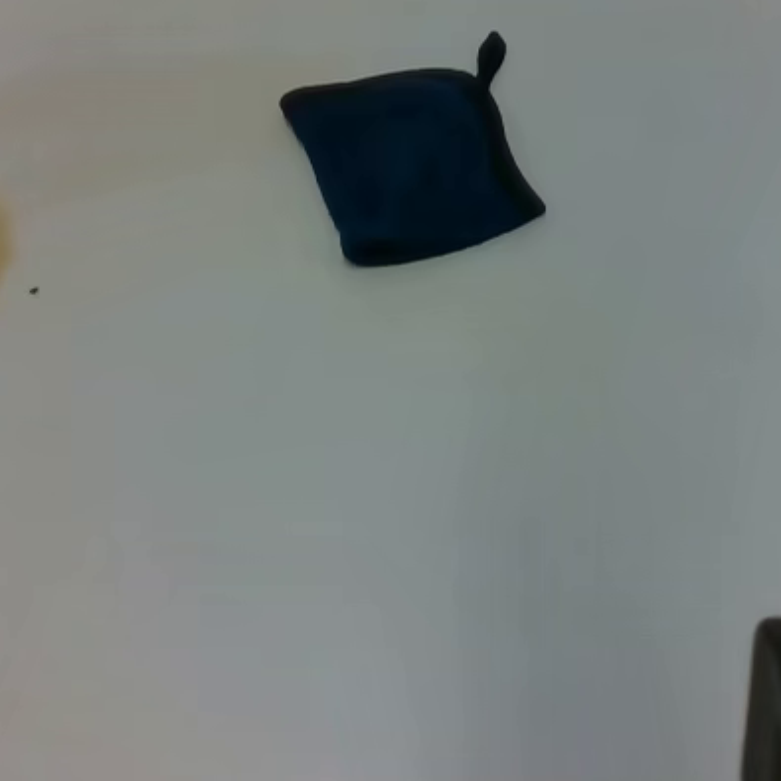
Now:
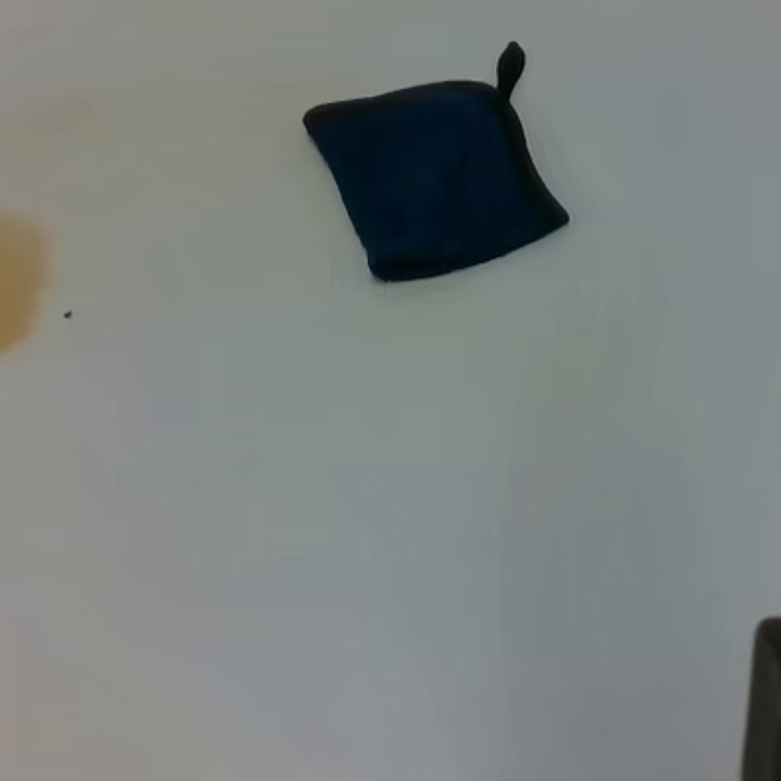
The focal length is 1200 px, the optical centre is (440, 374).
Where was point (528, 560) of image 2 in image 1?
[496, 552]
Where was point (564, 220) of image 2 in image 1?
[540, 210]
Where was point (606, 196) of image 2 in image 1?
[583, 189]
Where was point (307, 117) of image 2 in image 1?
[284, 101]
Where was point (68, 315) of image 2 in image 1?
[33, 291]
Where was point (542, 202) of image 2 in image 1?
[519, 192]
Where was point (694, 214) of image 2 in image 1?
[671, 209]
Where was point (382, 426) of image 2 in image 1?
[351, 413]
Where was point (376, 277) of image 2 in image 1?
[349, 262]
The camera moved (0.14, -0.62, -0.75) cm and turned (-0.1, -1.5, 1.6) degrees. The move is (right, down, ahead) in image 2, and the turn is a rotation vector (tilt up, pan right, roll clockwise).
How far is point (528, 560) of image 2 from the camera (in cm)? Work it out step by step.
Match in image 1: (496, 552)
Lens distortion: small
With the camera's turn undone = (496, 552) rotated by (0.1, 1.5, -1.6) degrees = (532, 548)
Shift in y = 548 - 560 = -12 px
Pixels from centre = 548 - 374 = 174 px
Depth = (focal length * move down - pixels from centre * move ahead) / shift = (1200 * (-0.62) - 174 * (-0.75)) / (-12) = (-744 - (-130.5)) / (-12) = -613.5 / (-12) = 51.1 cm
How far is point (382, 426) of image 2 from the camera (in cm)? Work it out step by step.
Match in image 1: (351, 413)
Lens distortion: small
With the camera's turn undone = (351, 413) rotated by (0.1, 1.5, -1.6) degrees = (384, 413)
Shift in y = 413 - 426 = -13 px
Pixels from centre = 413 - 374 = 39 px
Depth = (focal length * move down - pixels from centre * move ahead) / shift = (1200 * (-0.62) - 39 * (-0.75)) / (-13) = (-744 - (-29.25)) / (-13) = -714.75 / (-13) = 55.0 cm
